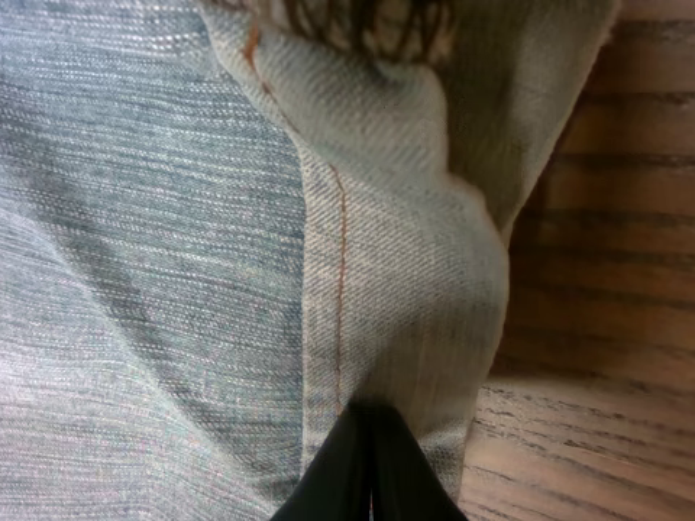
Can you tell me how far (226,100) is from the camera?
9.1 cm

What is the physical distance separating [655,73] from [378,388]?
7.5 cm

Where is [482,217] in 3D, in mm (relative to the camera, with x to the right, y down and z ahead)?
(24, -7, 80)

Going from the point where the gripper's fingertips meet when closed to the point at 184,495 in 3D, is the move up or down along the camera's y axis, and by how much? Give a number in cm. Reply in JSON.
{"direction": "down", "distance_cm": 3.5}

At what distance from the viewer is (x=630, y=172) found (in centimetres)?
7.6

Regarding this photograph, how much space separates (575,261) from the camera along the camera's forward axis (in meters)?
0.084

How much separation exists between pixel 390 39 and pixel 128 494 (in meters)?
0.152

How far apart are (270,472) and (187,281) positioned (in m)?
0.055

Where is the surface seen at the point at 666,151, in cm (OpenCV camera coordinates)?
(5.1, -1.8, 7.3)

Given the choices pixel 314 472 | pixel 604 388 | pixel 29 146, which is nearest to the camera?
pixel 314 472

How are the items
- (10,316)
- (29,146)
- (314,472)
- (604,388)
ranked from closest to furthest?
(314,472), (604,388), (29,146), (10,316)

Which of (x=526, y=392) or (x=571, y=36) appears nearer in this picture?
(x=571, y=36)

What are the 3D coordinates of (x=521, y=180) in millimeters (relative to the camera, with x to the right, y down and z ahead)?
(30, -14, 80)

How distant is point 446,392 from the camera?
9.7cm

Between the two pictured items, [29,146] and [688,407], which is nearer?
[688,407]

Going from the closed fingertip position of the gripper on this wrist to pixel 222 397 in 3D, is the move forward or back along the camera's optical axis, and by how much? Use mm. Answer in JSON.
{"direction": "forward", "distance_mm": 24}

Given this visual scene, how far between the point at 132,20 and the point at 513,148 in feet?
0.243

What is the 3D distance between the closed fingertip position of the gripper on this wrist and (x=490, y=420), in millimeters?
28

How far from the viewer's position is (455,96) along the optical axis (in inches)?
3.03

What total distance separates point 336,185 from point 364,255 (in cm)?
1.4

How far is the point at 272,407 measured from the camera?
0.378ft

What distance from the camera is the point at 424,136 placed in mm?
75

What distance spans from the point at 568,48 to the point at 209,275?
0.084m

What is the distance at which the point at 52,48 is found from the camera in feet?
0.324

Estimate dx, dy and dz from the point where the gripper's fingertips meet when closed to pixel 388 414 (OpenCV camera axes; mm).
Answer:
(3, -6, -9)

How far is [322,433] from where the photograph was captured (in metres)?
0.111

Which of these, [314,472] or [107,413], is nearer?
[314,472]
